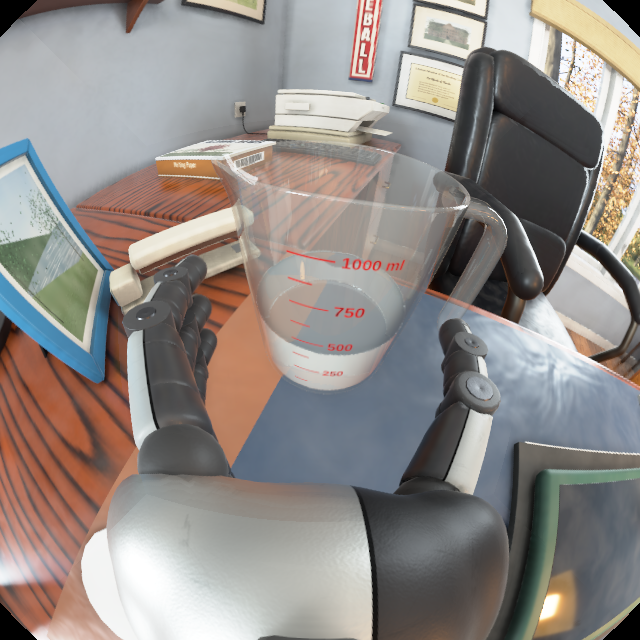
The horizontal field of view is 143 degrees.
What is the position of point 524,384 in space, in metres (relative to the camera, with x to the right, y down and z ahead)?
(0.205, 0.065, 0.195)

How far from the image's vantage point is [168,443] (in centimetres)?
3.7

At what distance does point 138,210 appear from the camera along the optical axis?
0.388 m

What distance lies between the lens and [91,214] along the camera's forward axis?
1.302 ft

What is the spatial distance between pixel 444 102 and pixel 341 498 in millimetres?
1583

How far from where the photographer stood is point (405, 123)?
3.531ft

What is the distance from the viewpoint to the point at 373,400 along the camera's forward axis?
18.2cm

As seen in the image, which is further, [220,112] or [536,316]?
[220,112]

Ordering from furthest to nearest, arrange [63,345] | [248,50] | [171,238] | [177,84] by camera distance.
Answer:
[248,50] → [177,84] → [171,238] → [63,345]

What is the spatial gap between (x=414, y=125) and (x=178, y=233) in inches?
57.52

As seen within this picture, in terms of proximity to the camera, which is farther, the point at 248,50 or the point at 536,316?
the point at 248,50

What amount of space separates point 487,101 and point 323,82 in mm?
1160

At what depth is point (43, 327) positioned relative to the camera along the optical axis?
10.7 centimetres

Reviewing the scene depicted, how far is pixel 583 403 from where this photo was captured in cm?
17.6

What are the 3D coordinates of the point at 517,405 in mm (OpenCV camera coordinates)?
(183, 79, 180)

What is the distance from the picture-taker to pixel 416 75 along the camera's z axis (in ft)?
2.736

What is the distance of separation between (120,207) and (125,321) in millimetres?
565

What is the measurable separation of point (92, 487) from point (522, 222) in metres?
0.970

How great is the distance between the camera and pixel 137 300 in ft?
0.704

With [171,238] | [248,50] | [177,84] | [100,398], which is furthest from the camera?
[248,50]

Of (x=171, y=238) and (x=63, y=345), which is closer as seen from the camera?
(x=63, y=345)

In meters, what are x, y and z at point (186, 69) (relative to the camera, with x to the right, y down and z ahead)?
(-0.513, -0.963, 0.551)

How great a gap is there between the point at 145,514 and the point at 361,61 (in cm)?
166.3
